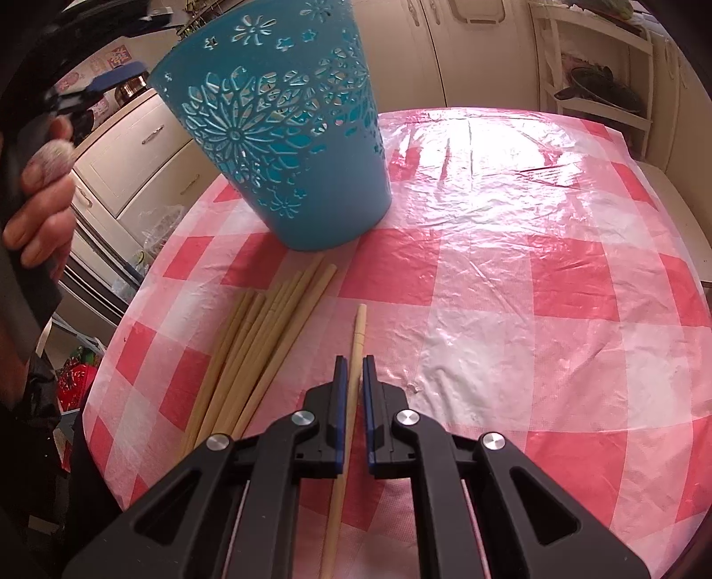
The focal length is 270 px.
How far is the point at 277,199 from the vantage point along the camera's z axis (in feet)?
0.483

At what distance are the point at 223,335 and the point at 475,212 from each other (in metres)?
0.189

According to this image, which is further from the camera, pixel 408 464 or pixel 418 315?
pixel 418 315

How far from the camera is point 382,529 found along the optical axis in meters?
0.084

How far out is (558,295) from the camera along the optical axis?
0.380ft

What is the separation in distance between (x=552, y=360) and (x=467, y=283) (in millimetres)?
61

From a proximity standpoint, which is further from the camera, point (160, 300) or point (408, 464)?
point (160, 300)

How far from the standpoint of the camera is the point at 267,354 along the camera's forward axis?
150 mm

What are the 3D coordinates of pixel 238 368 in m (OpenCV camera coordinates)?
(-0.071, 0.042, 0.149)

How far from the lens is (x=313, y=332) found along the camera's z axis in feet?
0.496

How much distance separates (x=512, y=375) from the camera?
105mm

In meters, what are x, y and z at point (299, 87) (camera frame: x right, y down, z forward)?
(-0.025, -0.094, 0.093)

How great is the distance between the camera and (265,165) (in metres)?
0.125

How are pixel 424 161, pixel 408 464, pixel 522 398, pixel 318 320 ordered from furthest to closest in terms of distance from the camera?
pixel 424 161 > pixel 318 320 > pixel 522 398 > pixel 408 464

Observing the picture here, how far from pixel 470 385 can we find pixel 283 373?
95 millimetres

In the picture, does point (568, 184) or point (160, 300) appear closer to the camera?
point (568, 184)

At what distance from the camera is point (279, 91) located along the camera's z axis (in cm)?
9.1

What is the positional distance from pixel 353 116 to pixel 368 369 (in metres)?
0.125

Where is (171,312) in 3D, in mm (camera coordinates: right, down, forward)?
(-166, 12, 204)

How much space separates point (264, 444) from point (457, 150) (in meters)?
0.253

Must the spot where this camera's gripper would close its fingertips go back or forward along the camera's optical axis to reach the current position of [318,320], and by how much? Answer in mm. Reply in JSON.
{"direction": "forward", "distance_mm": 25}

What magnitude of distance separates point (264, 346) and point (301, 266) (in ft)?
0.202

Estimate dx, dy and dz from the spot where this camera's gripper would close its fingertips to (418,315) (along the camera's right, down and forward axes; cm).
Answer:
(3.1, -2.8, 0.8)

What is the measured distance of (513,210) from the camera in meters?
0.155

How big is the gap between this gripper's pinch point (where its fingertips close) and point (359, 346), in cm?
1.5

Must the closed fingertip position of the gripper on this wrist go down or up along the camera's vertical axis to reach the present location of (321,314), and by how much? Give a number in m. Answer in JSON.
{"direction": "up", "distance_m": 0.028}

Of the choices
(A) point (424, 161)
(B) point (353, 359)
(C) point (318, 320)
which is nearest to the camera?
(B) point (353, 359)
